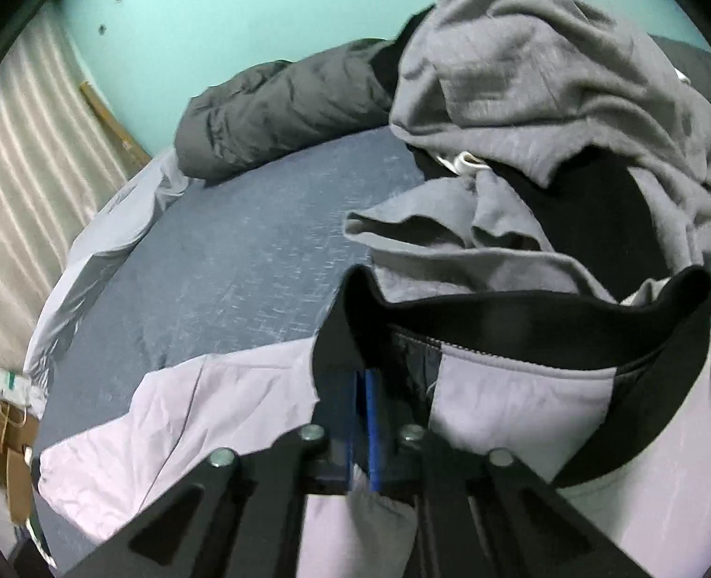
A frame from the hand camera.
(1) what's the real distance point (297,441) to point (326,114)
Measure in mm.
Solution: Roughly 499 mm.
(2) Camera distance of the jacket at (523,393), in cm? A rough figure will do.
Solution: Roughly 11 cm.
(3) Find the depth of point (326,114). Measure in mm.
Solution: Roughly 430 mm.
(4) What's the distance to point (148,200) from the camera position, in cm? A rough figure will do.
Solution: Roughly 75 cm.
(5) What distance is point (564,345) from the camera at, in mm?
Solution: Roughly 96 mm.
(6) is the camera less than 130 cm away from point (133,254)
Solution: Yes.
